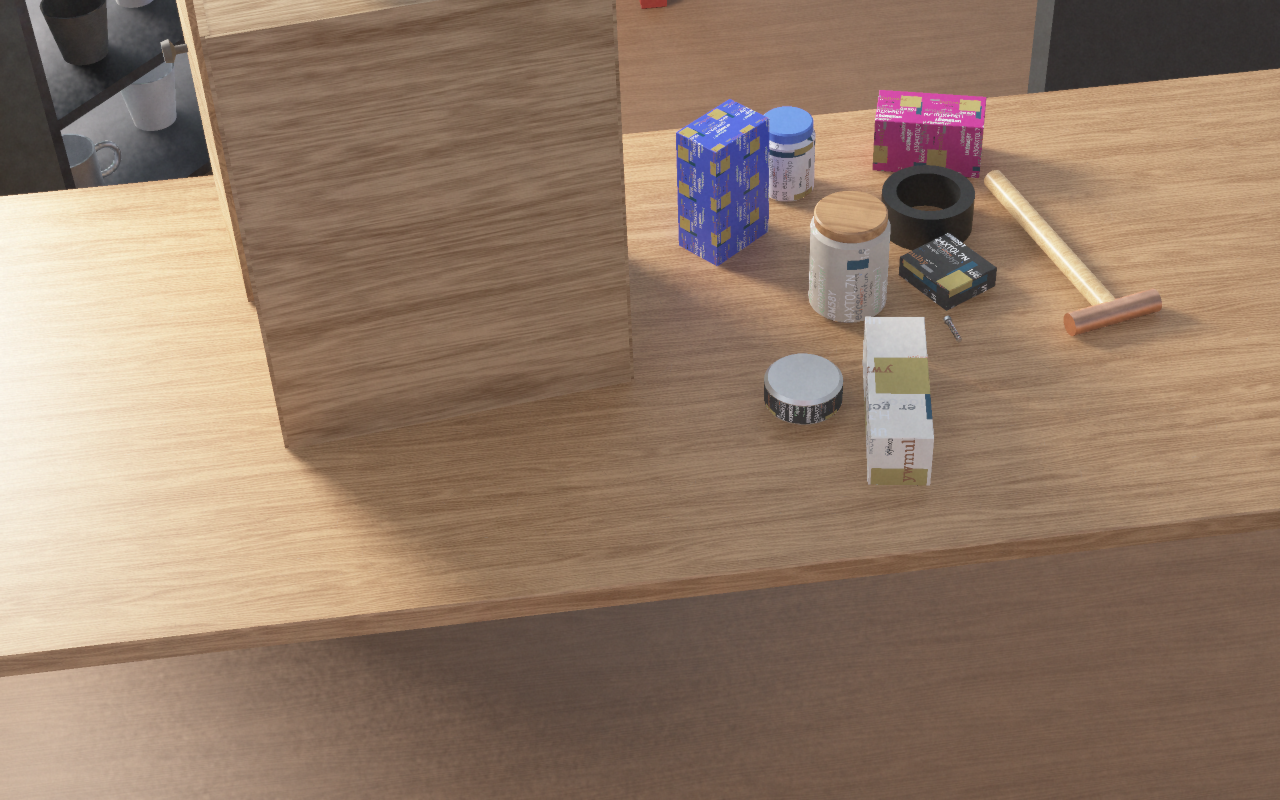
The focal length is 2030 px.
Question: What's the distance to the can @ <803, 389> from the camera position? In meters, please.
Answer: 2.16 meters

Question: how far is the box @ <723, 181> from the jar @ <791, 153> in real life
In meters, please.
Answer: 0.15 meters

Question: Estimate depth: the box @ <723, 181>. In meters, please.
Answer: 2.31 meters

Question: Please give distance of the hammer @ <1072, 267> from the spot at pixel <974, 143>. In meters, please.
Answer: 0.23 meters

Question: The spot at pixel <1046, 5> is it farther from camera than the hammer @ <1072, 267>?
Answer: yes

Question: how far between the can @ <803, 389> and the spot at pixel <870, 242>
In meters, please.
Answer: 0.19 meters

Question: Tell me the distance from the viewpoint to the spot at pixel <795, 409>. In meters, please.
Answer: 2.15 meters

